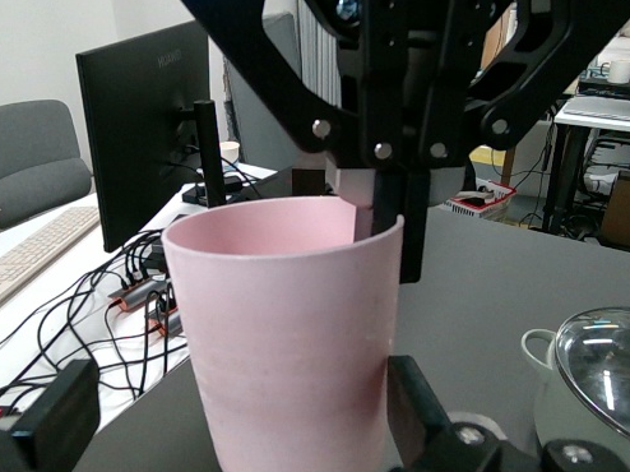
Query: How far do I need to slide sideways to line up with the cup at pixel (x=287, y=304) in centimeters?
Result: right by 1.3
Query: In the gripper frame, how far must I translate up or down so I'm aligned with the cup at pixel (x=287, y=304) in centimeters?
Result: up by 4.0
